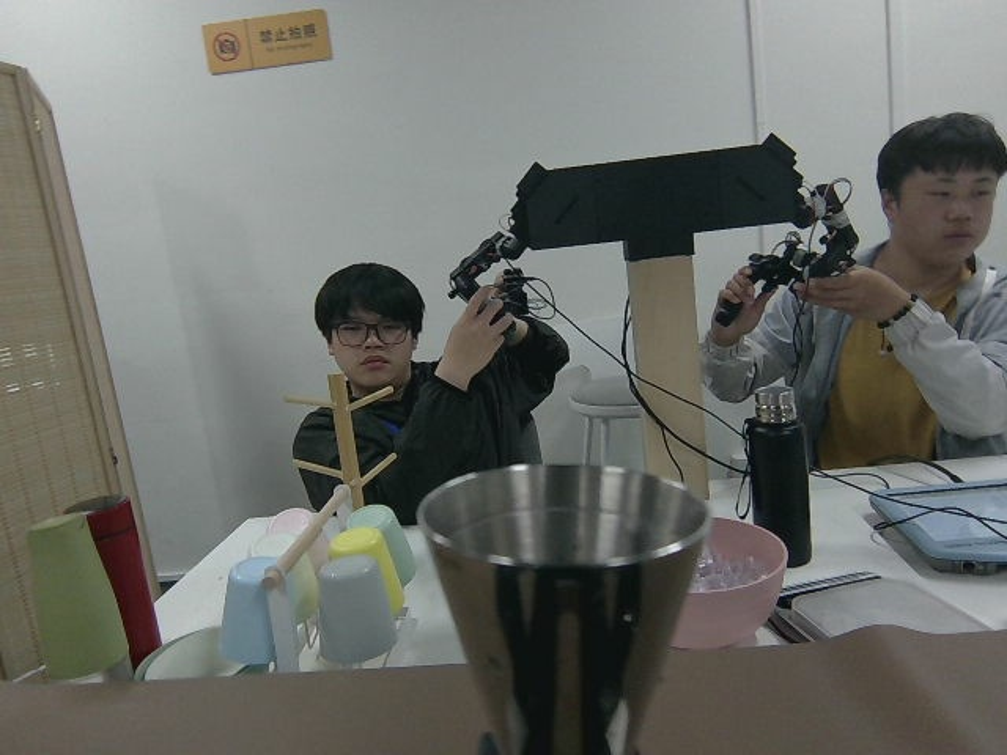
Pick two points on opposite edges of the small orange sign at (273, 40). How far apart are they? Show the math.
Actual span ≈ 41.5 cm
Opposite edges: (207, 49), (328, 33)
Apparent span = √((328 - 207)² + (49 - 33)²) = 122 px
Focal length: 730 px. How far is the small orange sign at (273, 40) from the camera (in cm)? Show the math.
Depth = focal length × actual span / apparent span = 730 × 41.5 / 122 = 248.3 cm
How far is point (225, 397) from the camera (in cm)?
261.9
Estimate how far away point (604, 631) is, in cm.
19.1
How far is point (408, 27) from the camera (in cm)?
240.0
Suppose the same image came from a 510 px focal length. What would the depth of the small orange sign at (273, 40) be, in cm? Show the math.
Depth = focal length × actual span / apparent span = 510 × 41.5 / 122 = 173.5 cm
